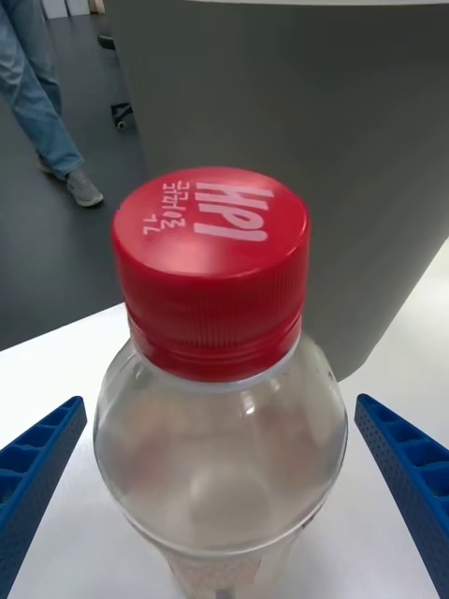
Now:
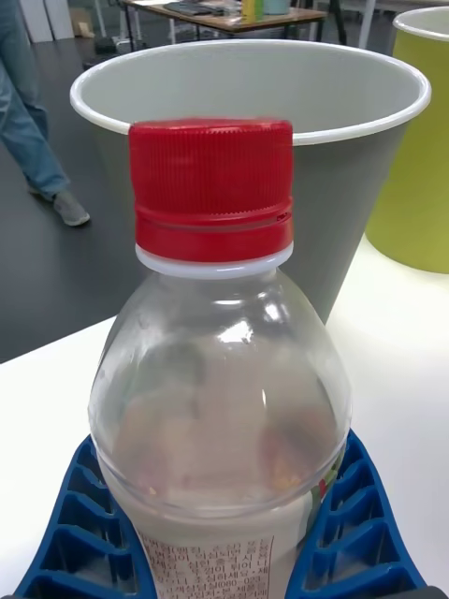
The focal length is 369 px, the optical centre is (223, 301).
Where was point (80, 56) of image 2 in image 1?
[96, 31]
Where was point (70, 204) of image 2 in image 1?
[83, 184]
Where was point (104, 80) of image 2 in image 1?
out of view
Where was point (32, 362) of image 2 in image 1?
[33, 351]
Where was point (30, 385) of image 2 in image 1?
[30, 378]
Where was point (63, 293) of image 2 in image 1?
[74, 275]
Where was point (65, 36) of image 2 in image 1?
[80, 13]
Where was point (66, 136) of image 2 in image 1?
[80, 114]
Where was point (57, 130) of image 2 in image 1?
[71, 108]
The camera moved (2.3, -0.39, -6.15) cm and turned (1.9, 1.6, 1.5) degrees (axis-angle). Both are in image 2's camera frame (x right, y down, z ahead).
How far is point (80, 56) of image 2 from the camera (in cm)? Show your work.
Same point in image 1: (96, 31)
Lens distortion: small
With the camera's turn undone = (96, 31) rotated by (-1.9, -1.6, -1.5) degrees = (81, 50)
Disparity in y = 50 - 56 = -6 px, too small to triangulate
Depth ≈ 411.5 cm
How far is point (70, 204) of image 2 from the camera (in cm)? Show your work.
Same point in image 1: (83, 184)
Lens distortion: small
With the camera's turn undone = (83, 184) rotated by (-1.9, -1.6, -1.5) degrees = (70, 200)
Disparity in y = 200 - 204 = -4 px, too small to triangulate
Depth ≈ 182.1 cm
